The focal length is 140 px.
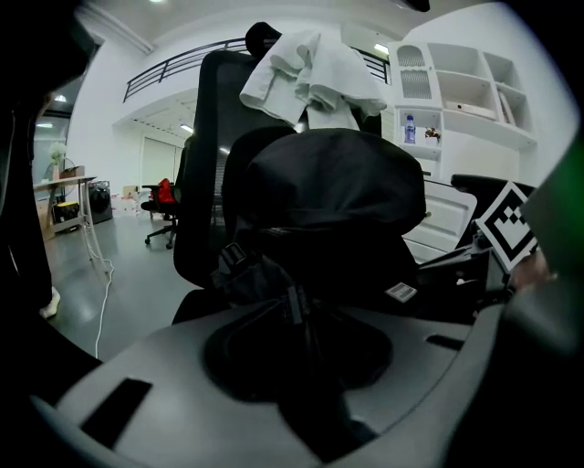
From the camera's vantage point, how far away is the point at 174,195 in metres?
1.101

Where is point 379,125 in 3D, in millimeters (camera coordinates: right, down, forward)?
(266, -341, 323)

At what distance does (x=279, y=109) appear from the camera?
20.3 centimetres

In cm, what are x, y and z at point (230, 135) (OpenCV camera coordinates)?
(-10.8, -16.8, 19.3)

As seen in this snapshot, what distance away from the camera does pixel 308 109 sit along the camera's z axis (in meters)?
0.214

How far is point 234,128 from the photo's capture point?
0.193 meters

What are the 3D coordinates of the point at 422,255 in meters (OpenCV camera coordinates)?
(0.434, 0.072, 0.365)

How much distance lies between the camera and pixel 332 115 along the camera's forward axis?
0.734 ft

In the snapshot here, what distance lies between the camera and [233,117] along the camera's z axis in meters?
0.190

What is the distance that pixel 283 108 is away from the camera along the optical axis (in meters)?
0.204

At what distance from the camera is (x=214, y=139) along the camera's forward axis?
17.8 centimetres

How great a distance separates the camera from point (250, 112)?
0.638 feet
